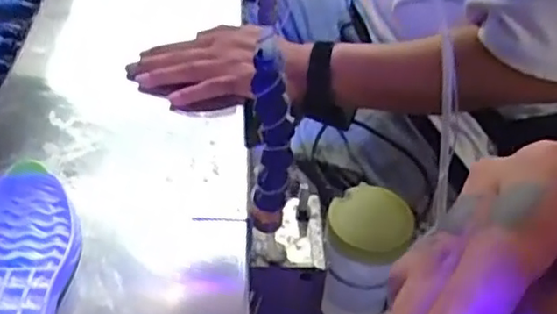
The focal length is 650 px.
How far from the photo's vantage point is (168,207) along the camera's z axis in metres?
0.513

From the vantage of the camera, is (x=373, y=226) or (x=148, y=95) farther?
(x=148, y=95)

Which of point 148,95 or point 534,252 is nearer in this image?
point 534,252

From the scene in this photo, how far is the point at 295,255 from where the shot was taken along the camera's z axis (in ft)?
1.862

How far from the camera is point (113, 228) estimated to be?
1.623 feet

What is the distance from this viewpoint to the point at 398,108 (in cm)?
66.3

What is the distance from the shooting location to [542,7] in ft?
1.906

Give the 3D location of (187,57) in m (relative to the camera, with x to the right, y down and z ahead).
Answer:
(-0.091, -0.100, 0.648)

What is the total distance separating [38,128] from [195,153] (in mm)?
153

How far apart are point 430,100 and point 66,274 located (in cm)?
38.5

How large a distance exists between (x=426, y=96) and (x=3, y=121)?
40.8 cm

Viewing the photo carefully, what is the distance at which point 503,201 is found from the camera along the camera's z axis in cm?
21.6

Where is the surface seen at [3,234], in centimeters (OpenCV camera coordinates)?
(-20.8, 5.9, 48.2)

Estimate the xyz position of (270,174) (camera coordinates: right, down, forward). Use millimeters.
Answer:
(-7, 13, 486)

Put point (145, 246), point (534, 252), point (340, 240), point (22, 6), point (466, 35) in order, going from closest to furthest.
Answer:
point (534, 252), point (145, 246), point (340, 240), point (466, 35), point (22, 6)

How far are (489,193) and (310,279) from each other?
1.156ft

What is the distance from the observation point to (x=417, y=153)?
29.97 inches

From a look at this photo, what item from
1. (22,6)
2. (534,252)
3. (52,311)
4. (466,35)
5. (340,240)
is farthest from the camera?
(22,6)

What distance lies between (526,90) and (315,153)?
0.801 feet

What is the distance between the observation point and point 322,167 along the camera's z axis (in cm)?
76.1

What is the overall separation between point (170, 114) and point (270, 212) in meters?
0.162

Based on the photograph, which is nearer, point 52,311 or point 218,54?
point 52,311

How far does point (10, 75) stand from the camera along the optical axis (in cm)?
64.7
